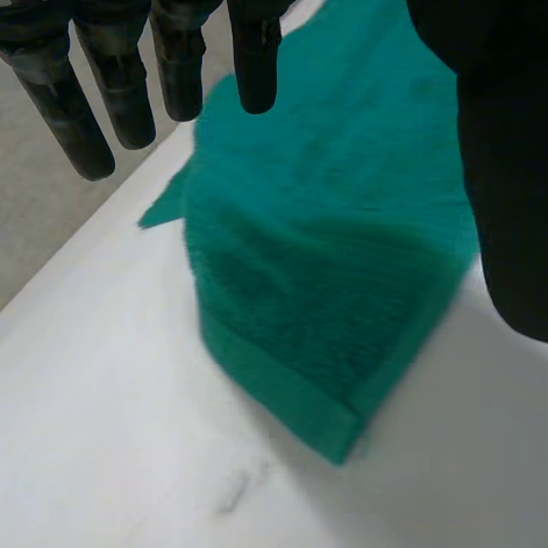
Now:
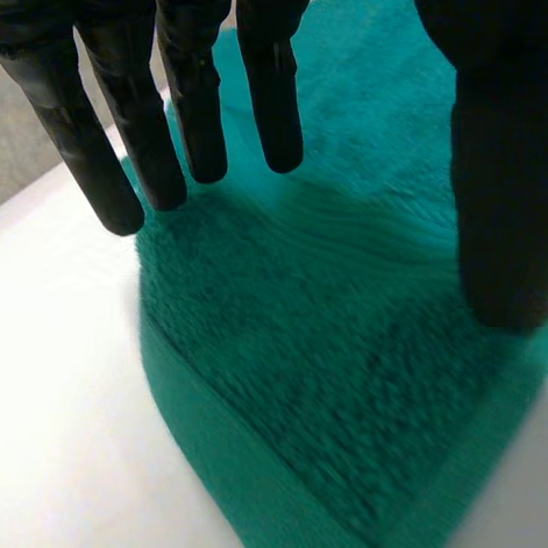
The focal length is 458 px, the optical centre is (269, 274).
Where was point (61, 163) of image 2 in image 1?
[102, 206]
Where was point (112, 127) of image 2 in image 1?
[141, 167]
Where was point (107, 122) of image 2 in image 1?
[136, 164]
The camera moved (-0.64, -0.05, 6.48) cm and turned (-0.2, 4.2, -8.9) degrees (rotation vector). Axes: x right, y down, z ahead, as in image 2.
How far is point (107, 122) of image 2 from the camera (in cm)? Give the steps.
Same point in image 1: (136, 164)
Lens distortion: small
With the camera's turn undone = (136, 164) rotated by (0.2, -4.2, 8.9) degrees = (118, 137)
Parallax in y = 137 - 122 = 15 px
Pixels from centre = 137 - 274 = -137 px
Depth = (focal length * move down - pixels from centre * move ahead) / parallax = (458 * (-0.05) - (-137) * 6.48) / 15 = (-22.9 - (-887.76)) / 15 = 864.86 / 15 = 57.7 cm
